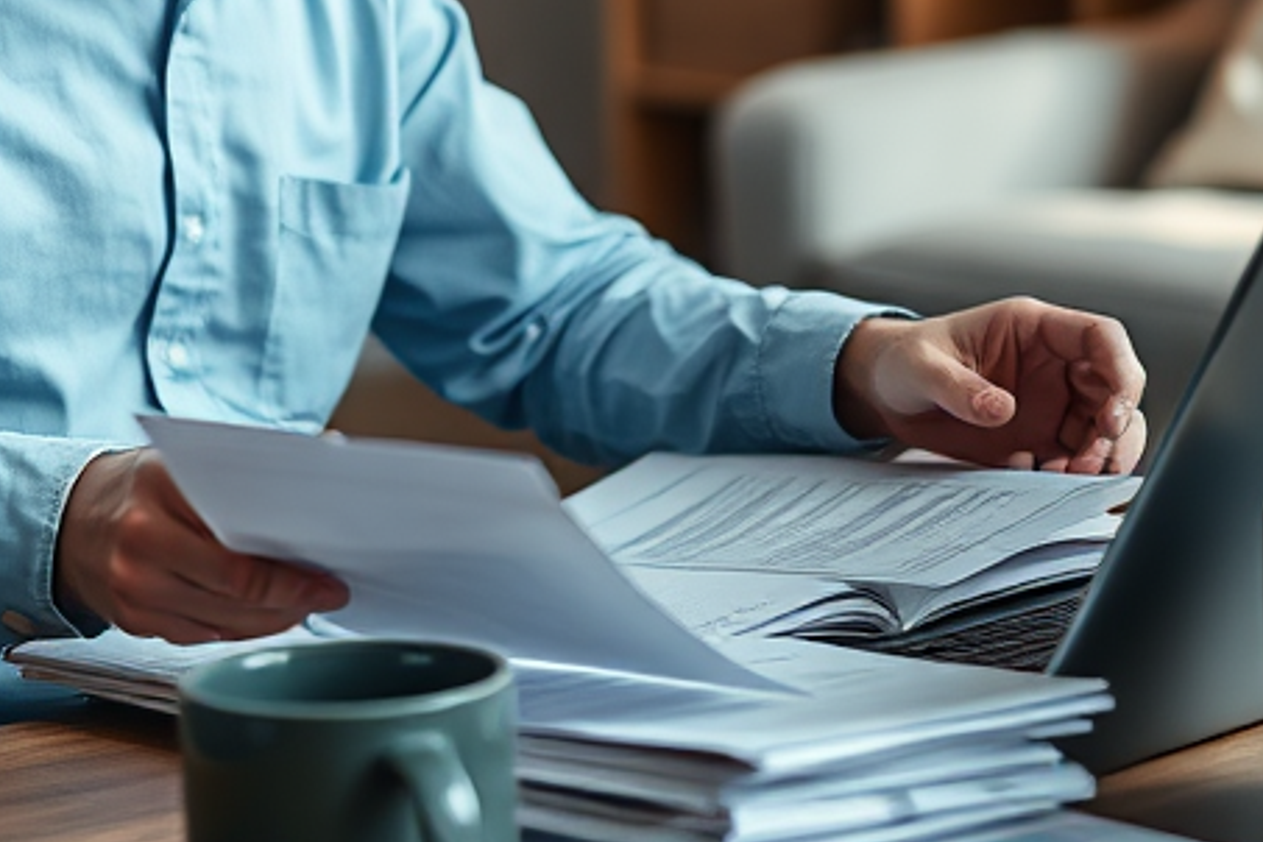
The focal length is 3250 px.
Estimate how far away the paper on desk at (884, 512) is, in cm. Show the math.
Opposite edges: (567, 498), (1063, 534)
Actual size ≈ 18.9 cm
Size in the image = sqrt((1063 - 567)^2 + (534 - 498)^2) = 497 px
Depth = focal length * actual size / size in the image = 3250 * 18.9 / 497 = 123.6 cm
